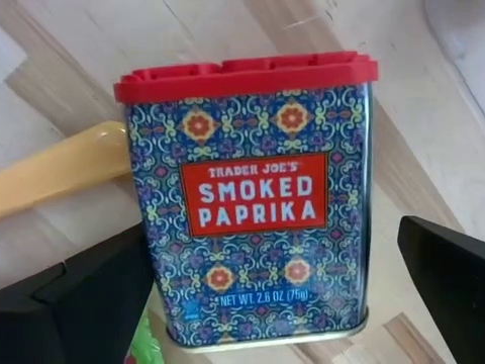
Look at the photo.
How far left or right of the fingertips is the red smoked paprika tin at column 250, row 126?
1.2 cm left
